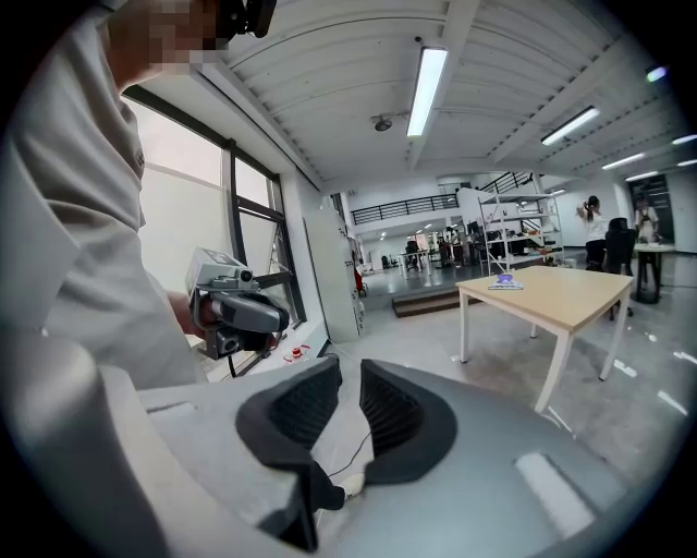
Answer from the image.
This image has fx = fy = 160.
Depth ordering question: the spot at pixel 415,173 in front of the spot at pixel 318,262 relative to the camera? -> no
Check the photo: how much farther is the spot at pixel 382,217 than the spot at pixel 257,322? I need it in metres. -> 5.05 m
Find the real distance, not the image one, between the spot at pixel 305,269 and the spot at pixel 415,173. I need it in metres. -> 2.96 m
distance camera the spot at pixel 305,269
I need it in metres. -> 2.24 m
